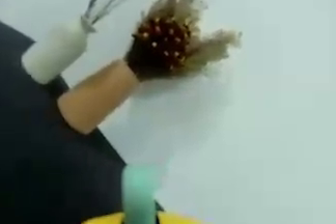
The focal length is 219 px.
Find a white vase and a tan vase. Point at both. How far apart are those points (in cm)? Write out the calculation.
White vase: pixel (53, 51), depth ≈ 34.4 cm
Tan vase: pixel (94, 96), depth ≈ 35.9 cm
Offset in the image plane ≈ 10.6 cm
Depth offset = 35.9 − 34.4 = 1.5 cm
Distance = √(offset in the image plane² + depth offset²) = √(10.6² + 1.5²) = 10.7 cm
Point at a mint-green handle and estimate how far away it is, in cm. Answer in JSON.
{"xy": [138, 197], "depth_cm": 8.1}
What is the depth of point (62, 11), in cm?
51.7
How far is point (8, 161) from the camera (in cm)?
17.3
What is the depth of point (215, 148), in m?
0.495
